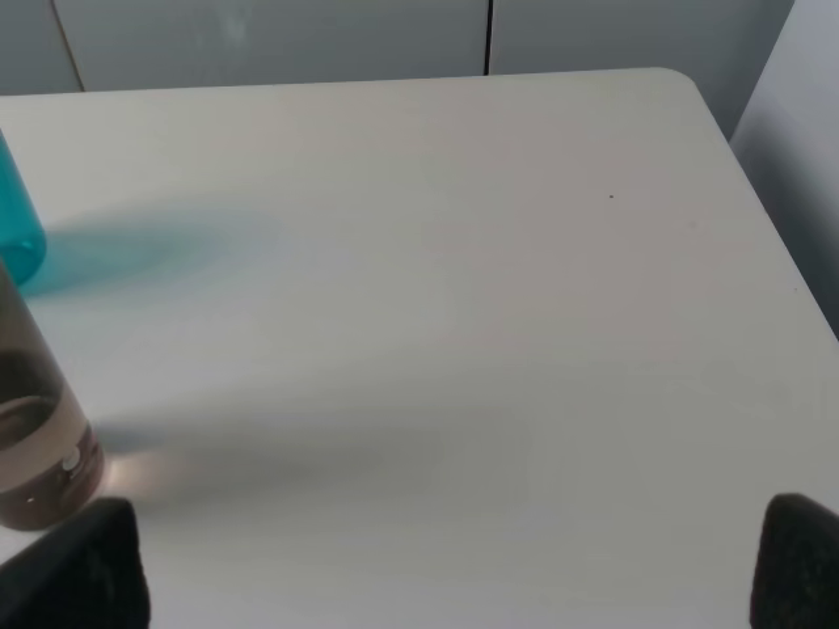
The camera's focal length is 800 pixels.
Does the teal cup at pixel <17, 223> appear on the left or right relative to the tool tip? left
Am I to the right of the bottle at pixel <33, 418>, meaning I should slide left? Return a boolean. true
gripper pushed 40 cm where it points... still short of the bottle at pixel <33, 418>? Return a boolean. false
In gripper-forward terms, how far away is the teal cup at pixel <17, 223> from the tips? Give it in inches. 14.9 in
